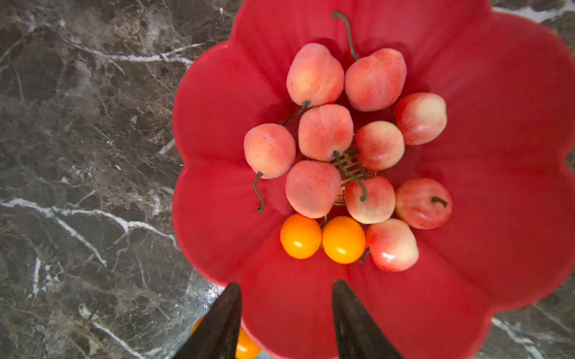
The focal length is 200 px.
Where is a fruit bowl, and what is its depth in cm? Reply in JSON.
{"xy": [482, 57], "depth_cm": 12.8}
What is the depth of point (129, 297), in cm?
20.9
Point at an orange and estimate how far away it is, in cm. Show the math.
Pixel: (300, 233)
Edge pixels: (280, 230), (320, 244)
Span in the image = sqrt((320 - 280)^2 + (244 - 230)^2) = 42 px
Physical span: about 3.2 cm
Depth = focal length * physical span / span in the image = 200 * 3.2 / 42 = 15.2 cm
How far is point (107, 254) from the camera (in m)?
0.214
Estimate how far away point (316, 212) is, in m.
0.144
